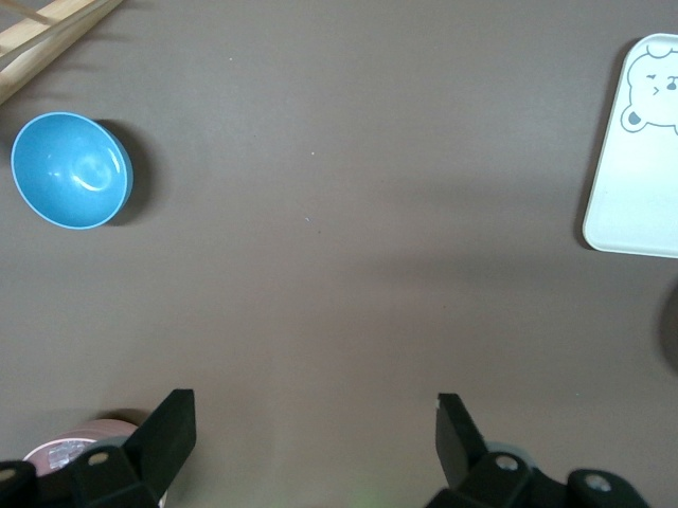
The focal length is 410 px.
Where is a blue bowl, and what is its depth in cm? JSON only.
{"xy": [71, 168], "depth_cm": 50.6}
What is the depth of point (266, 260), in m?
0.56
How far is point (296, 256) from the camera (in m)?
0.56
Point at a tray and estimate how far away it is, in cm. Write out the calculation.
Pixel: (631, 212)
Edge pixels: (630, 50), (630, 253)
Size in the image = 253 - 50 = 203 px
Physical size ≈ 25.6 cm
Distance from the camera = focal length · physical size / size in the image = 410 · 25.6 / 203 = 51.7 cm
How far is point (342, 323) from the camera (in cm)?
58.0
